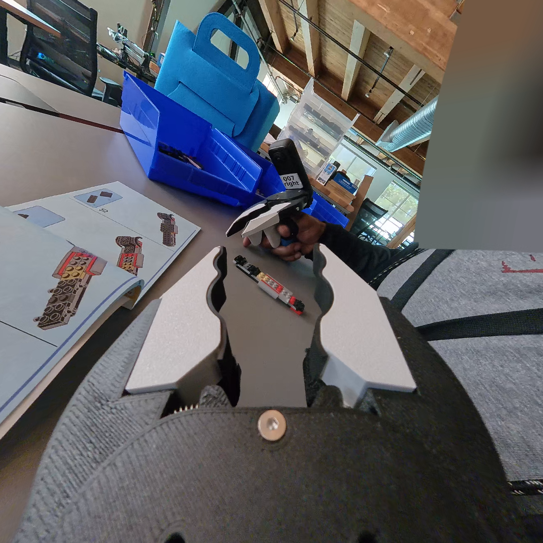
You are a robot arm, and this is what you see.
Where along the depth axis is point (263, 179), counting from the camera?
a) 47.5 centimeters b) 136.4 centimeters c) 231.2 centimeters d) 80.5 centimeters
d
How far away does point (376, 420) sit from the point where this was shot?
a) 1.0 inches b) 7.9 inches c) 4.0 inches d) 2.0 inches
d
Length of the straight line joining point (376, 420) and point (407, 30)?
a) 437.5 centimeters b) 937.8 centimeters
a
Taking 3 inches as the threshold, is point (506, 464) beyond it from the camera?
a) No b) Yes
b
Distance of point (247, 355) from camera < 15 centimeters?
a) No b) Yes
a
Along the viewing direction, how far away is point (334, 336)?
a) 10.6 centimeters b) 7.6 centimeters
b
